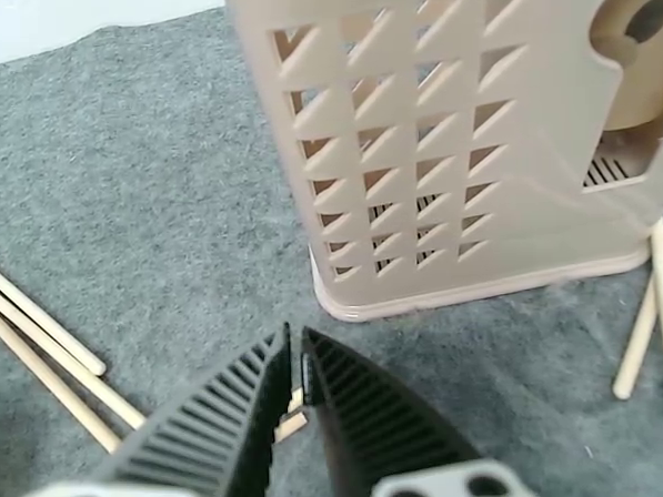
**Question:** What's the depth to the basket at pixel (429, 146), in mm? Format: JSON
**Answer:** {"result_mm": 135}

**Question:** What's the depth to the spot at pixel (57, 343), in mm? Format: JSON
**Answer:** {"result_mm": 220}

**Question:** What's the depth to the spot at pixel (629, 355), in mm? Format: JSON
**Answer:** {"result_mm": 164}

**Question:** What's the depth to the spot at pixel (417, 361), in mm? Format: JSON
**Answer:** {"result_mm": 184}

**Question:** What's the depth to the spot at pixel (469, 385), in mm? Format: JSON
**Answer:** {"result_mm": 177}

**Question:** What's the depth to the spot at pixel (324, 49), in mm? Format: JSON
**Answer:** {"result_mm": 111}

